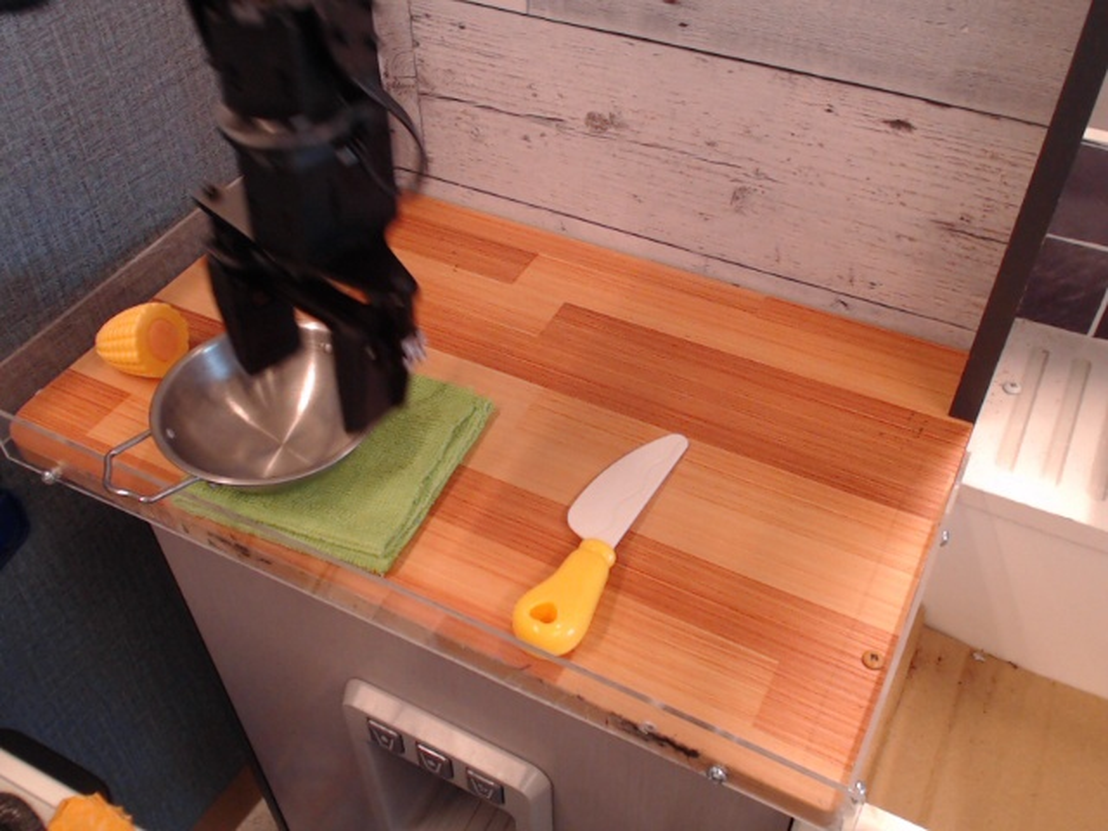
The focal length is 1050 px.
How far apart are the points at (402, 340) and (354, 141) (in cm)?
6.6
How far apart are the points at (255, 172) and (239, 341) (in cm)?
8.1
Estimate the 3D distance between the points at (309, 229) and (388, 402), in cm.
7.4
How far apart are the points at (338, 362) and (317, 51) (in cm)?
10.1
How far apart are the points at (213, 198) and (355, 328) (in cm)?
8.3
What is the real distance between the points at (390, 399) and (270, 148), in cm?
10.5
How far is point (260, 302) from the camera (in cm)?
39.9
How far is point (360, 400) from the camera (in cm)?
36.4
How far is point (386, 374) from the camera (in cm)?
37.9
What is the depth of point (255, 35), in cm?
30.4
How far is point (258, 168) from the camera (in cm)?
33.5
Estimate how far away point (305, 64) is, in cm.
31.0
